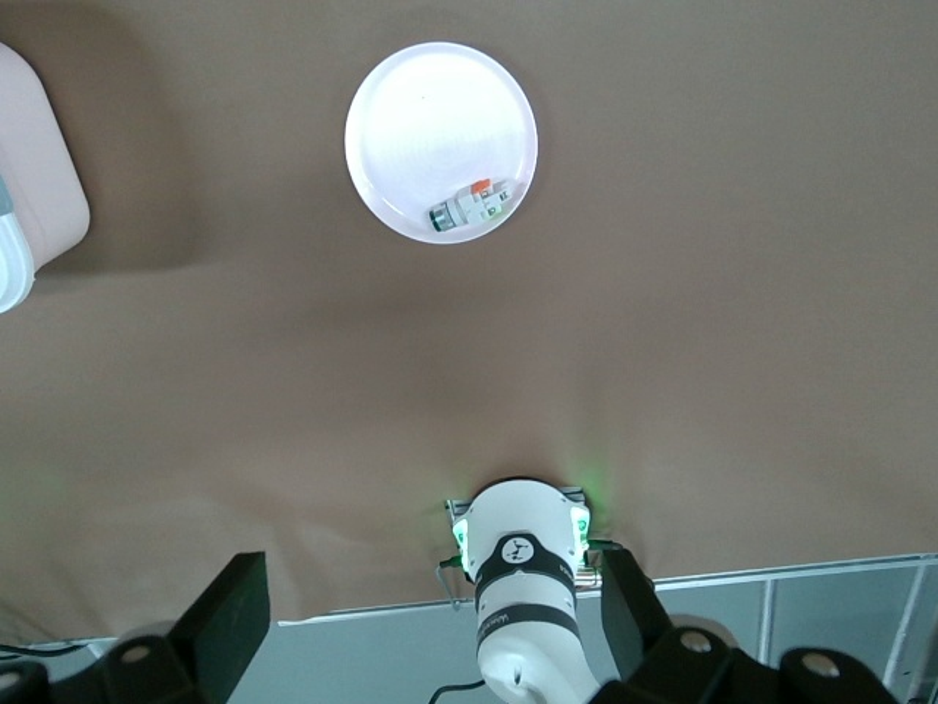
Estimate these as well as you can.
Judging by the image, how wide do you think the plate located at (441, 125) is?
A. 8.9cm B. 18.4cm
B
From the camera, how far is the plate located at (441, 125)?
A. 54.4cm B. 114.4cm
A
